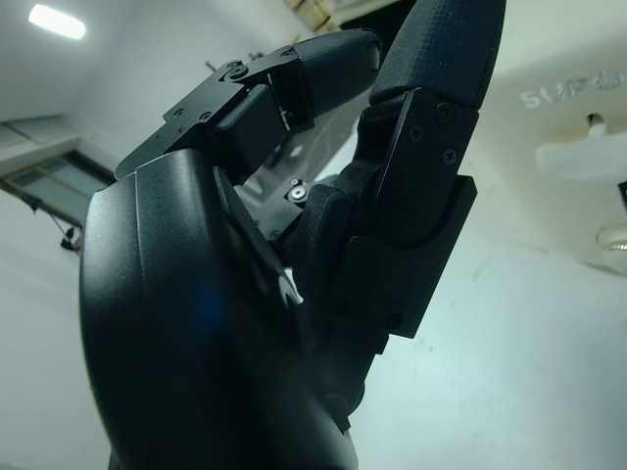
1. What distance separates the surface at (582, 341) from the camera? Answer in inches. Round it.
6 in
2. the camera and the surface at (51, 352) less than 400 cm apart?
yes
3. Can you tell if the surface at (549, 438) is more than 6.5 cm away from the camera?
yes
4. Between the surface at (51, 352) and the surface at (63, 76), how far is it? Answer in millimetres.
2507 mm
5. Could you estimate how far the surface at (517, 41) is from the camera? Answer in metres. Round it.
0.10 m
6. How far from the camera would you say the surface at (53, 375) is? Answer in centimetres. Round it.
169 cm
